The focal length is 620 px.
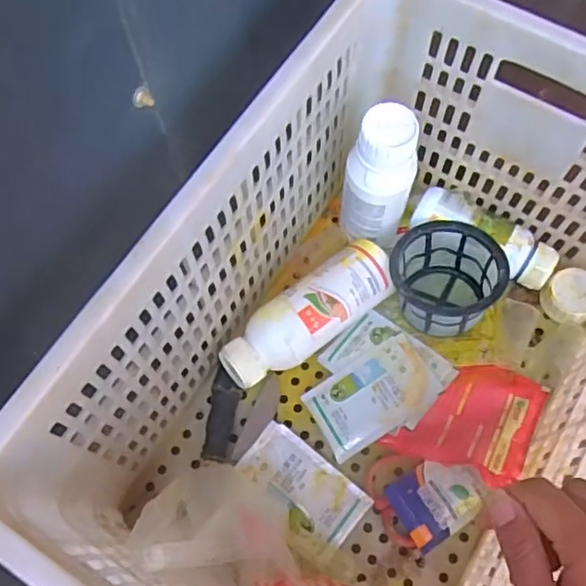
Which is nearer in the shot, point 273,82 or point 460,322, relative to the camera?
point 273,82

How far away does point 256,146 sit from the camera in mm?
479

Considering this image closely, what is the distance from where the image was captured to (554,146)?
582mm

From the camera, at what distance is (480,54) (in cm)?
54.4

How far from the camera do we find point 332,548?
1.976 feet

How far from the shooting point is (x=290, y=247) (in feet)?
2.29

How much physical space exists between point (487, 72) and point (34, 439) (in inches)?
18.67

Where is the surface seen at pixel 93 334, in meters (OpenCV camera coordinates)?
(-0.130, 0.027, 0.408)

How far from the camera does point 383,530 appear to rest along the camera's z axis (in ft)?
2.01

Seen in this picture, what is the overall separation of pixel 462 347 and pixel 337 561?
0.822 feet

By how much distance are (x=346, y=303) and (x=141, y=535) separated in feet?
0.99

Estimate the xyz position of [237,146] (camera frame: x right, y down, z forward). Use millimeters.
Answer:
(-41, -107, 454)

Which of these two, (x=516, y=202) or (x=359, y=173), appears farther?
(x=516, y=202)

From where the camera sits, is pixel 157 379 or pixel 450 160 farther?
pixel 450 160

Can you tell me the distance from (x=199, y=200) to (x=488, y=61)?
294 mm

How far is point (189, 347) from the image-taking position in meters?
0.58

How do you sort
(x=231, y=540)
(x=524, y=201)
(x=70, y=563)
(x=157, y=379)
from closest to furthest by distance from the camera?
(x=70, y=563) → (x=231, y=540) → (x=157, y=379) → (x=524, y=201)

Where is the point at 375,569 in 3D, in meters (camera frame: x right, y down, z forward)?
(0.079, 0.267, 0.600)

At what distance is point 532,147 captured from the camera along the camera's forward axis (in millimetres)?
601

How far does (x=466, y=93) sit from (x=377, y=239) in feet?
0.59

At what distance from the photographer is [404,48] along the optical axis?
1.956 feet

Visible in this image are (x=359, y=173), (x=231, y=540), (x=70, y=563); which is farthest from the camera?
(x=359, y=173)

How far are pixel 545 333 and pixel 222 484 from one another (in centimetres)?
39.1
